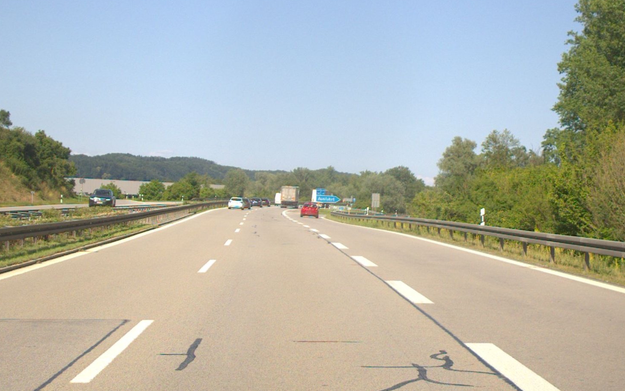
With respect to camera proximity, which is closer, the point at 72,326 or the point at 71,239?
the point at 72,326

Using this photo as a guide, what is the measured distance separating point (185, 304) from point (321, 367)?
25.2 feet

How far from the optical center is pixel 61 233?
42149 millimetres

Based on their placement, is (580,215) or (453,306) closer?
(453,306)

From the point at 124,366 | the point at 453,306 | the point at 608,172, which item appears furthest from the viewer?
the point at 608,172

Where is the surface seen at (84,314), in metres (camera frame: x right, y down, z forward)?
(-2.92, 1.51, 18.77)

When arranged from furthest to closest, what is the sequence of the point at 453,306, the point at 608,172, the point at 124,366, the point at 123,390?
the point at 608,172
the point at 453,306
the point at 124,366
the point at 123,390

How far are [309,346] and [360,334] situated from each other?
4.76 ft

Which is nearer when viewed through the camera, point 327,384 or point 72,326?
point 327,384

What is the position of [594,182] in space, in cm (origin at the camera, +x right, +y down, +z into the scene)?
(1420, -66, 7400)

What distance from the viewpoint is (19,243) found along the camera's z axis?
34.3 metres

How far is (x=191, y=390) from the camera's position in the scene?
11.6 m

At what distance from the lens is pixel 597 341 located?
1611cm

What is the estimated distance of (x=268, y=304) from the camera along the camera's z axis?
21066 mm

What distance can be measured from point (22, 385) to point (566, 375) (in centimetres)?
467

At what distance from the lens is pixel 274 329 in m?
17.0

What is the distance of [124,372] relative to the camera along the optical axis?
12.7 metres

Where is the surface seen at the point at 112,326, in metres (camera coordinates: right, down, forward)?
(-2.36, 1.52, 17.24)

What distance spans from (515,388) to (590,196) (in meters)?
62.8

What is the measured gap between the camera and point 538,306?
2092cm

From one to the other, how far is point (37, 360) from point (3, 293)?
9370 millimetres

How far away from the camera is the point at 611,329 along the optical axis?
57.3 ft

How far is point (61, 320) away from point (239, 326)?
2.26 meters
